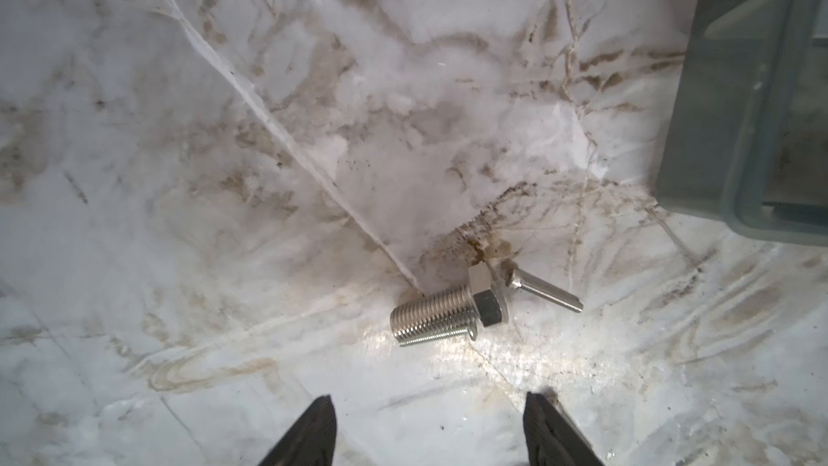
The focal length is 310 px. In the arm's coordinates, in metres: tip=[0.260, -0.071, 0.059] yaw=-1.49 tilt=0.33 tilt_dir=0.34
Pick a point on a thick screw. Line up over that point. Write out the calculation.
Thick screw: pixel (440, 316)
Going straight down, the gripper lands at: (438, 339)
Gap right in the image: about 0.001 m
Gap up in the image: about 0.013 m
Image right, in the arm's axes = (cos(yaw), sin(yaw)) = (cos(-1.49), sin(-1.49)) = (0.081, -0.997)
Image up, in the arm's axes = (-sin(yaw), cos(yaw)) = (0.997, 0.081)
Move = gap right * image right + gap up * image up = 0.001 * (0.081, -0.997) + 0.013 * (0.997, 0.081) = (0.013, 0.000) m
New position = tip + move = (0.260, -0.071) + (0.013, 0.000) = (0.273, -0.071) m
Length of the move = sqrt(0.013^2 + 0.000^2) = 0.013 m
Lined up before the move (within 0.02 m)? 0.013 < 0.02, so yes
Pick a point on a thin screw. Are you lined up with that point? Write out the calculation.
Thin screw: pixel (545, 291)
Going straight down, the gripper lands at: (438, 339)
Gap right in the image: about 0.047 m
Gap up in the image: about 0.022 m
Image right, in the arm's axes = (cos(yaw), sin(yaw)) = (cos(-1.49), sin(-1.49)) = (0.081, -0.997)
Image up, in the arm's axes = (-sin(yaw), cos(yaw)) = (0.997, 0.081)
Move = gap right * image right + gap up * image up = 0.047 * (0.081, -0.997) + 0.022 * (0.997, 0.081) = (0.026, -0.045) m
New position = tip + move = (0.260, -0.071) + (0.026, -0.045) = (0.286, -0.116) m
Length of the move = sqrt(0.026^2 + (-0.045)^2) = 0.052 m
Lined up (within 0.02 m)? 0.052 >= 0.02, so no
